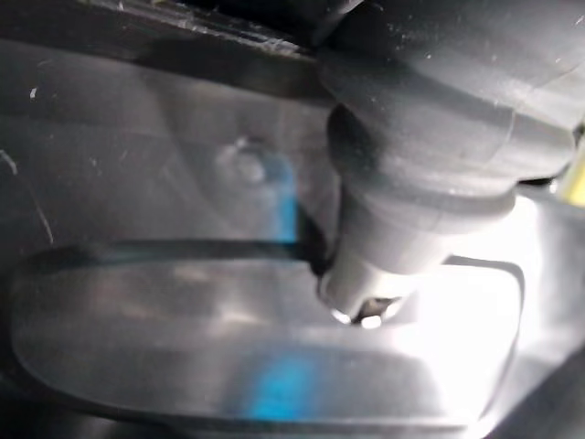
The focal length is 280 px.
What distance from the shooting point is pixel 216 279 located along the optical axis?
9.7cm

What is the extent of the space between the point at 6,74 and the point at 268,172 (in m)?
0.07

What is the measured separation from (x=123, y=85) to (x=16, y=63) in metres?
0.03

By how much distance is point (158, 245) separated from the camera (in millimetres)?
92

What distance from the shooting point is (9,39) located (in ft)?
0.21

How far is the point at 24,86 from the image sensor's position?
0.07m

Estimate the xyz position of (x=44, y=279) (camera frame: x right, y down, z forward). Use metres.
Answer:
(-0.082, 0.017, 0.088)

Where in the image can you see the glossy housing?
(184, 358)

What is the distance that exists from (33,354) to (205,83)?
107 mm

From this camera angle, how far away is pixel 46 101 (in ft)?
0.24

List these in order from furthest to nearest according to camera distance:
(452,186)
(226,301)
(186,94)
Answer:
(226,301) > (186,94) > (452,186)

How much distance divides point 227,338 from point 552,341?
145 millimetres

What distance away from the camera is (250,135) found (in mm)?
84

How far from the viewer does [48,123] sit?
2.95 inches

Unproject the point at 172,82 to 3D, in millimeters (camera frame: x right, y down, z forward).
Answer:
(-35, -39, 76)

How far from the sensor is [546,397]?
0.428 feet

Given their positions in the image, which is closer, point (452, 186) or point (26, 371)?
point (452, 186)

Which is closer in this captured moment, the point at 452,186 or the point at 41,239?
the point at 452,186
